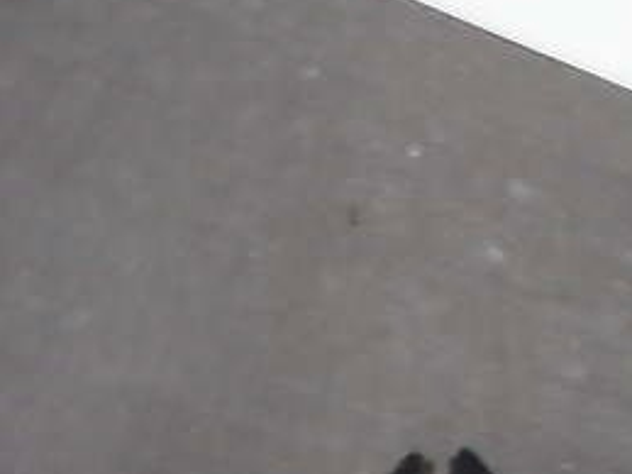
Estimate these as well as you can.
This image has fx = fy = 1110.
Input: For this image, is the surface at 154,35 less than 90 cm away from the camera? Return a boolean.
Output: True
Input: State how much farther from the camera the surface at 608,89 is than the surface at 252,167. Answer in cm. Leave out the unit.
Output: 22.8
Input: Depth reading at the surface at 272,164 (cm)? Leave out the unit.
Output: 54.1
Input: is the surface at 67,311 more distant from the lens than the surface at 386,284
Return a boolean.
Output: False
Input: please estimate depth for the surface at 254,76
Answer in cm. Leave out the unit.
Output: 60.0
